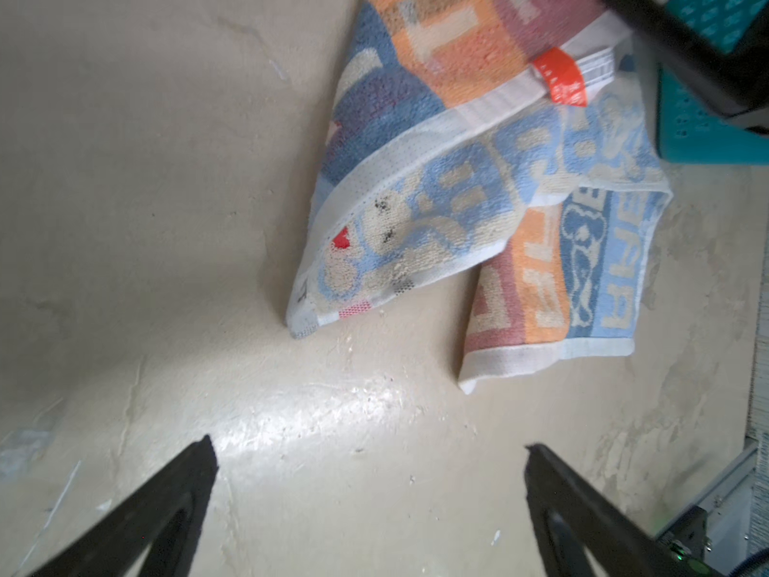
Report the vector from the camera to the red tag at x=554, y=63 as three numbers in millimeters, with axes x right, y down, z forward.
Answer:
[90, -97, 155]
